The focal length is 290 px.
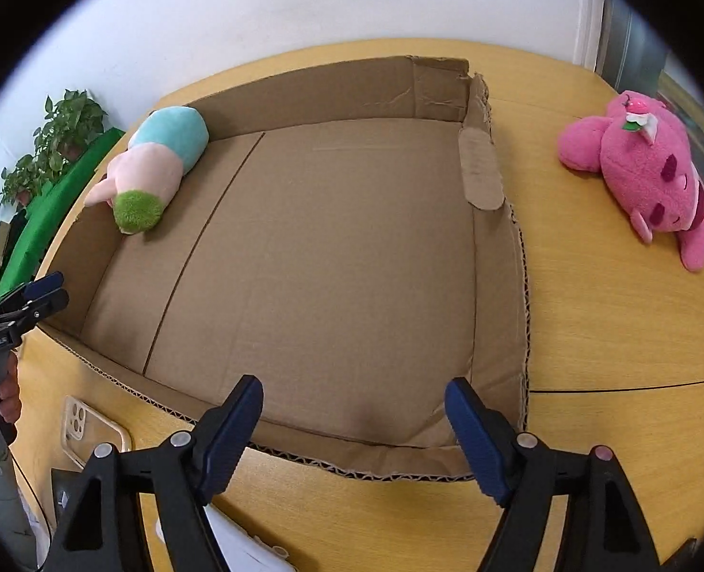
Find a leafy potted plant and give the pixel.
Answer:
(64, 136)

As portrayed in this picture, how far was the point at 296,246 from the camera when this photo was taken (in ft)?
0.811

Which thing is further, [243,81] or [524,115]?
[243,81]

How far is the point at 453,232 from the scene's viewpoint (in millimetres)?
227

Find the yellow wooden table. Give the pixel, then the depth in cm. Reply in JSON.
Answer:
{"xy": [604, 331], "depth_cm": 16.8}

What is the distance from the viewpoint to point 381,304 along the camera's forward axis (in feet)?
0.687

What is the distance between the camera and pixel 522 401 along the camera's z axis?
0.310 feet

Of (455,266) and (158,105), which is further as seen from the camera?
(158,105)

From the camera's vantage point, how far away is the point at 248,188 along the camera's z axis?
0.300 meters

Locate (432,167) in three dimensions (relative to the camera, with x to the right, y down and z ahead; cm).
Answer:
(7.8, -11.6, 26.4)

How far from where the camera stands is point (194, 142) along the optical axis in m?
0.303

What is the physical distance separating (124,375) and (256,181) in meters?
0.240

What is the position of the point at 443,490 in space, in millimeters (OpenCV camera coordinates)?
(58, 128, 147)

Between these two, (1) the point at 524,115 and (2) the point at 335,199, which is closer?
(2) the point at 335,199

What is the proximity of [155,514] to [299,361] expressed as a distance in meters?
0.209

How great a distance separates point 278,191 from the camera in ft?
0.937

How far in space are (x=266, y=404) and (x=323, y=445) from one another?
0.061 metres

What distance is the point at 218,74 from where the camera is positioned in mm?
662

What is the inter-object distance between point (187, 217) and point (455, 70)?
13.47 inches
